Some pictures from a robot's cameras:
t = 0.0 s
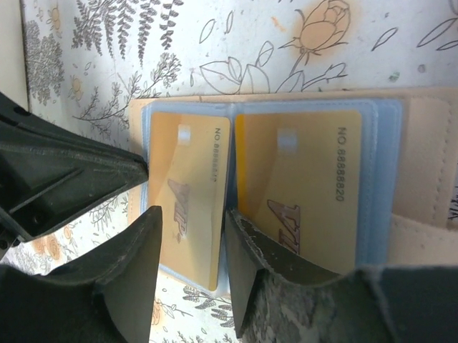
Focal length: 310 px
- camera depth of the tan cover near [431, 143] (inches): 3.8
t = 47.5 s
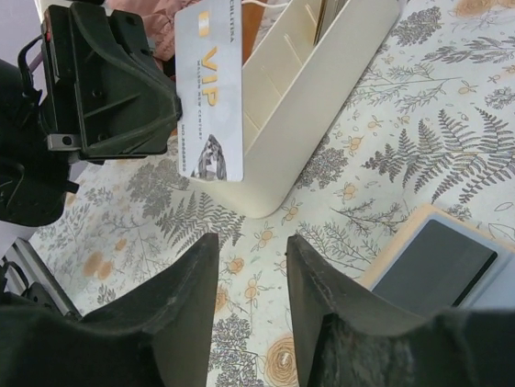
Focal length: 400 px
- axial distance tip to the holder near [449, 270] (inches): 2.1
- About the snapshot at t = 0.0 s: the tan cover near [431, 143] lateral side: right
